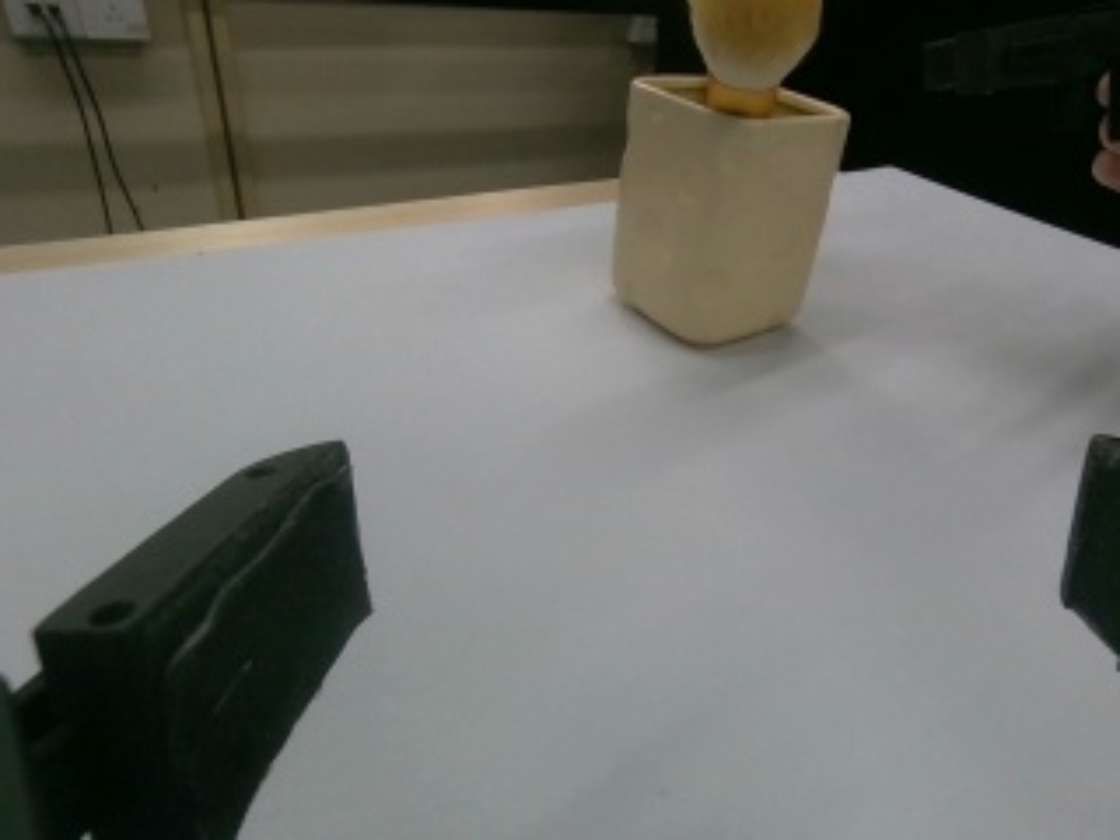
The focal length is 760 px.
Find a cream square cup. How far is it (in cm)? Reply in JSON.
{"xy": [726, 176], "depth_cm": 31.6}
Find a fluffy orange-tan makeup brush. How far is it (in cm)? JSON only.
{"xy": [754, 47], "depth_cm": 27.8}
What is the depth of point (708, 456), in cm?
29.6
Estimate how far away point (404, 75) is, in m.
1.481
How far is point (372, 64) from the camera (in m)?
1.433
